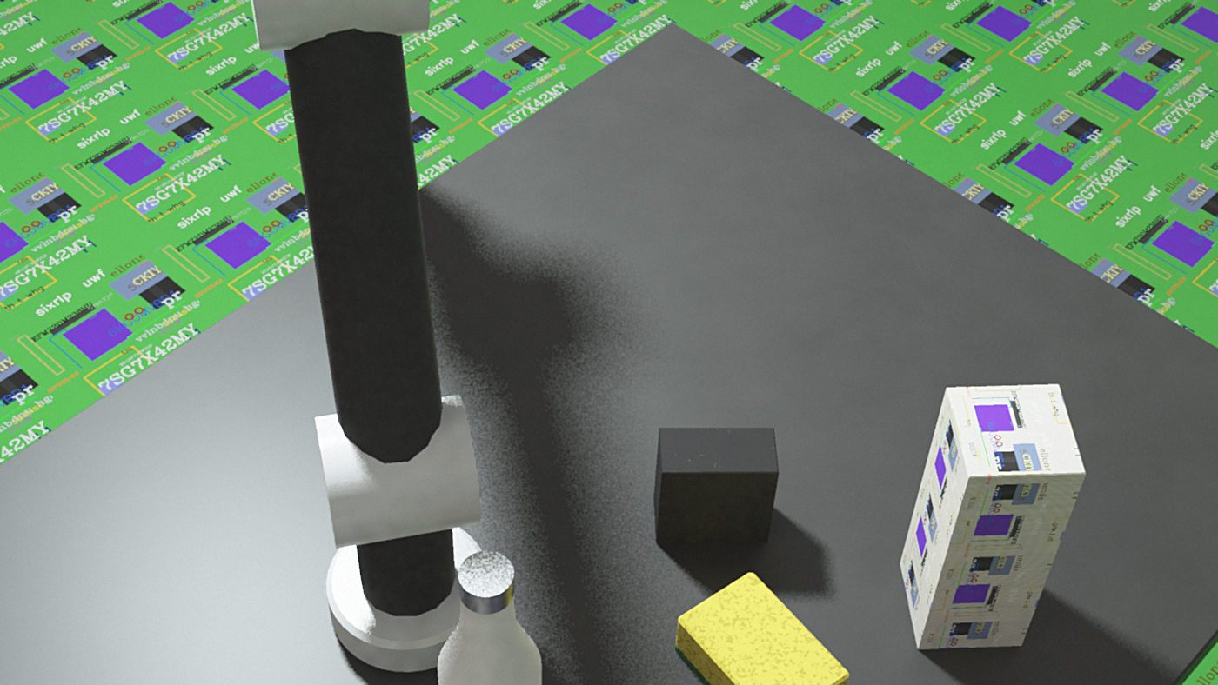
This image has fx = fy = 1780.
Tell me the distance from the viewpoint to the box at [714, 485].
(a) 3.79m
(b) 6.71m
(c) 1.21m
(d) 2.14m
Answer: (c)
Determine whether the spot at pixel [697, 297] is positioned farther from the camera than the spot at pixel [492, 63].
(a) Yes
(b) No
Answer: (b)
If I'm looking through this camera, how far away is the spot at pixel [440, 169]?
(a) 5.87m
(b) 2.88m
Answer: (b)
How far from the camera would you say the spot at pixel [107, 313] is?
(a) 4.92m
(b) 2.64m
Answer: (b)
